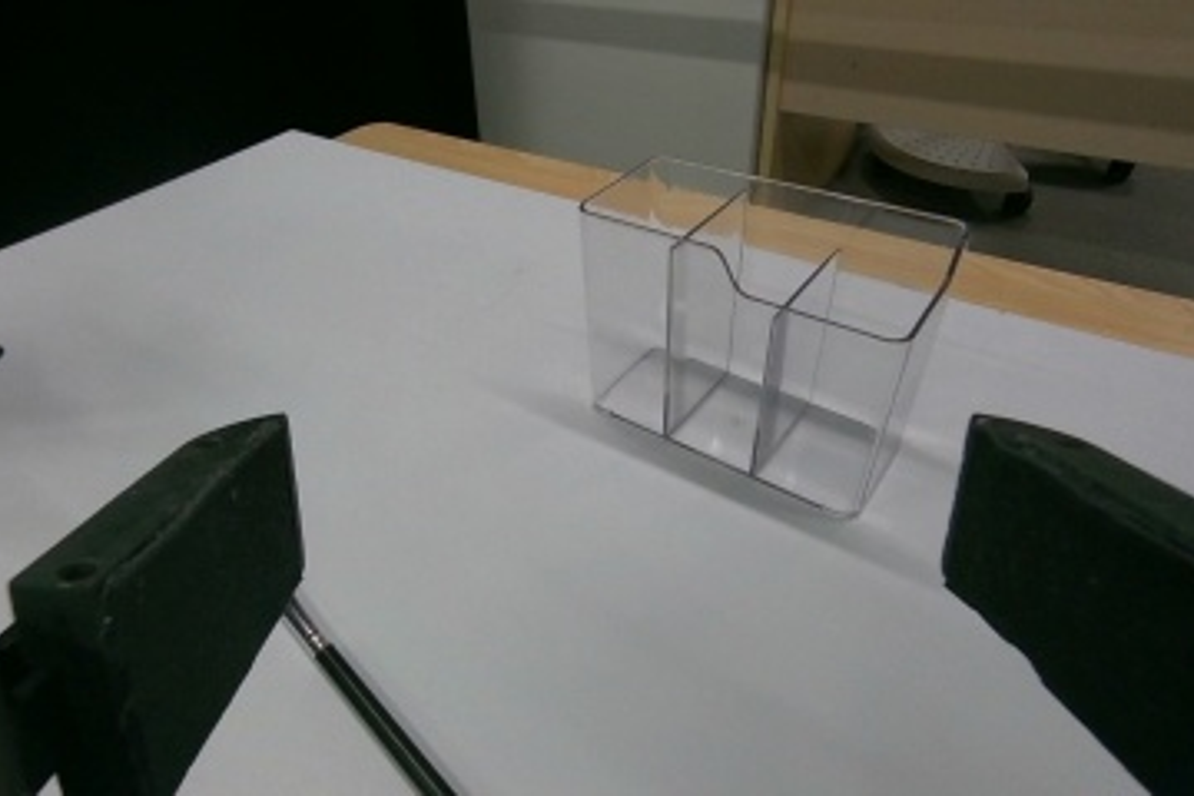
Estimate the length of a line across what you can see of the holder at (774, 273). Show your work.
True size ≈ 11.0 cm
Edge pixels: (699, 448), (786, 183)
Size in pixels = √((786 − 699)² + (448 − 183)²) = 279 px
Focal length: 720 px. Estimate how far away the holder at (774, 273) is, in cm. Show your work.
Distance from the camera = focal length × true size / size in pixels = 720 × 11.0 / 279 = 28.4 cm
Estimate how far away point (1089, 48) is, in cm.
110.5
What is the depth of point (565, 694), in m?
0.230
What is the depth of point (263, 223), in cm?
51.7
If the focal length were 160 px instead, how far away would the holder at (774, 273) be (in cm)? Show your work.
Distance from the camera = focal length × true size / size in pixels = 160 × 11.0 / 279 = 6.3 cm
